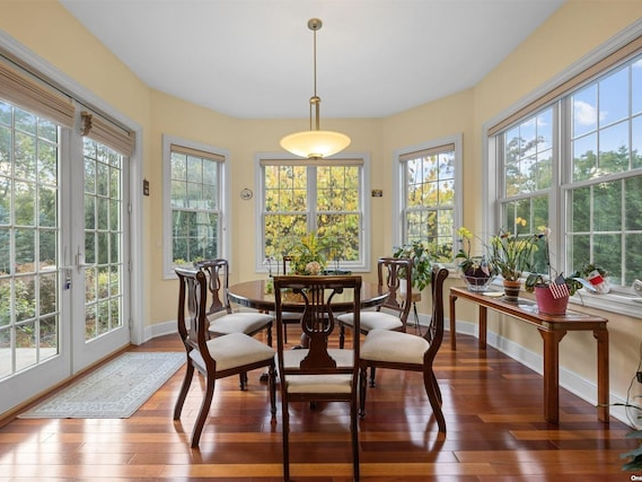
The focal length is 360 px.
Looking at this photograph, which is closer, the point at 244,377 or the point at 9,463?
the point at 9,463

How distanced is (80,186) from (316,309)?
244cm

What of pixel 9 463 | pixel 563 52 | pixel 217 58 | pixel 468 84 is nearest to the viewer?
pixel 9 463

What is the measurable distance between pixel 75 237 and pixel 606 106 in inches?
162

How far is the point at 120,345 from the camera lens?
3.51m

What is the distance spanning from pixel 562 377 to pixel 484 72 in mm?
2985

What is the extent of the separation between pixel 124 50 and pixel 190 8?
3.22ft

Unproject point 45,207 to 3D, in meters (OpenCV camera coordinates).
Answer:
(-2.07, -0.25, 2.60)

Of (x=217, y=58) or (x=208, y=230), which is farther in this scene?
(x=208, y=230)

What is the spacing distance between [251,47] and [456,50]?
187cm

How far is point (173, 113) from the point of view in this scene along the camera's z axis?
13.8ft

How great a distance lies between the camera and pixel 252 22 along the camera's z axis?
281 cm

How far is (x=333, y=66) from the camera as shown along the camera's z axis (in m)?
3.52

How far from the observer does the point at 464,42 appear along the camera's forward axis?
10.4ft

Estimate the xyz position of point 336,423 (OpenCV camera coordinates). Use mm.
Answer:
(94, 1125, 2193)

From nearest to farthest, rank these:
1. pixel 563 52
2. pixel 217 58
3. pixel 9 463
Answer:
pixel 9 463, pixel 563 52, pixel 217 58

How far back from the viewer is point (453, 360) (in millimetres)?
3351

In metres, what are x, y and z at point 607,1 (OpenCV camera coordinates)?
(1.85, -1.55, 2.36)

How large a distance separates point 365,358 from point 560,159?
2.26 m

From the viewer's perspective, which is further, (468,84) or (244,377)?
(468,84)

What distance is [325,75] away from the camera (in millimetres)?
3689

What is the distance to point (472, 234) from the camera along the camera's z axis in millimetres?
4063

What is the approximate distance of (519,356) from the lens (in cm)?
334
